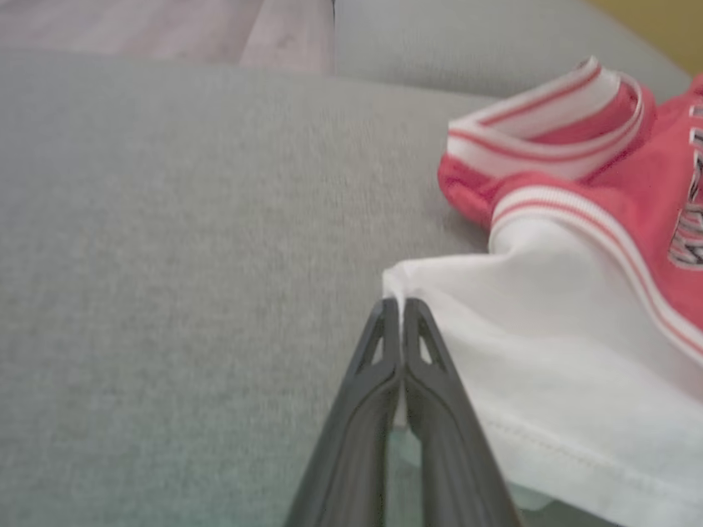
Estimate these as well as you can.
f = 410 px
[INFO] closer: pixel (193, 44) or pixel (617, 95): pixel (617, 95)
[INFO] closer: pixel (429, 127) or pixel (18, 152): pixel (18, 152)
[INFO] closer: pixel (196, 366) or pixel (110, 519): pixel (110, 519)
[INFO] camera-to-pixel (341, 143) distance (mm): 229
[INFO] distance pixel (341, 143) to pixel (617, 95) (mm): 141
